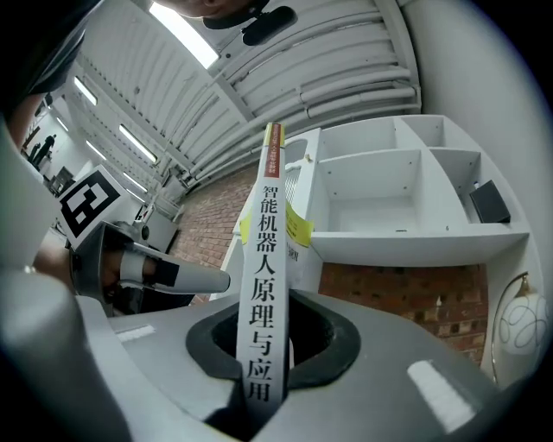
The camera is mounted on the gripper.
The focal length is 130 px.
| the book depth estimate (centimetres) | 7.5 |
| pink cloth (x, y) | not in the image |
